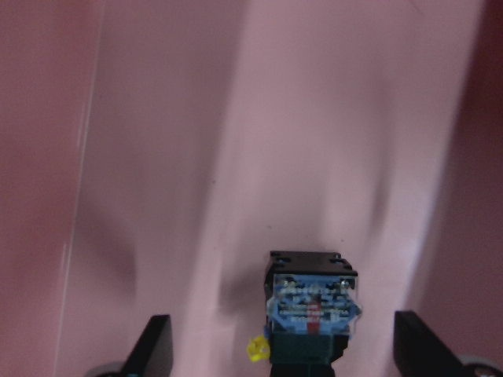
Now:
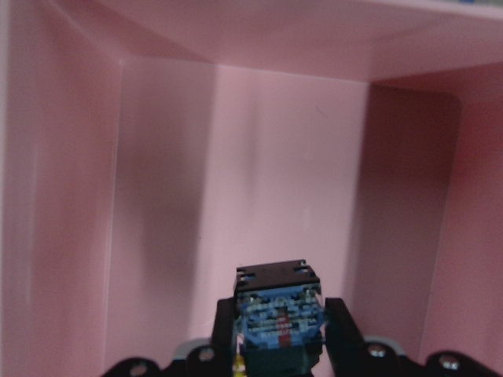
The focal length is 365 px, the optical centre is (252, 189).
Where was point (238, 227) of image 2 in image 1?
[272, 171]
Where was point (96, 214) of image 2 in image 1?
[58, 124]
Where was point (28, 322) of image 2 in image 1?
out of view
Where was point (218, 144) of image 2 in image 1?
[254, 41]
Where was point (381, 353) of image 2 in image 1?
on the gripper
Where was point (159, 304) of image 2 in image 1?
[146, 272]
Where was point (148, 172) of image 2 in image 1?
[145, 73]
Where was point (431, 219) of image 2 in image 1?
out of view
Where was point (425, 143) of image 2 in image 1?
out of view
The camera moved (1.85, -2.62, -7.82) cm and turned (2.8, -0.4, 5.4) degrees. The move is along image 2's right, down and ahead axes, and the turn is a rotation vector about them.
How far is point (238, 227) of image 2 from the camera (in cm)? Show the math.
Same point in image 1: (272, 171)
Lens distortion: small
Corrected for the turn = (272, 171) rotated by (-2.8, 0.4, -5.4) degrees = (274, 187)
Disparity in y = 187 − 227 = -40 px
Pixels from centre = 187 − 189 = -2 px
Depth = (focal length × move down − pixels from centre × move ahead) ÷ disparity = (365 × (-2.62) − (-2) × (-7.82)) ÷ (-40) = (-956.3 − 15.64) ÷ (-40) = -971.94 ÷ (-40) = 24.3 cm
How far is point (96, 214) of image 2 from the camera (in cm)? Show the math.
Same point in image 1: (58, 124)
Lens distortion: small
Corrected for the turn = (58, 124) rotated by (-2.8, 0.4, -5.4) degrees = (58, 161)
Disparity in y = 161 − 214 = -53 px
Pixels from centre = 161 − 189 = -28 px
Depth = (focal length × move down − pixels from centre × move ahead) ÷ disparity = (365 × (-2.62) − (-28) × (-7.82)) ÷ (-53) = (-956.3 − 218.96) ÷ (-53) = -1175.26 ÷ (-53) = 22.2 cm
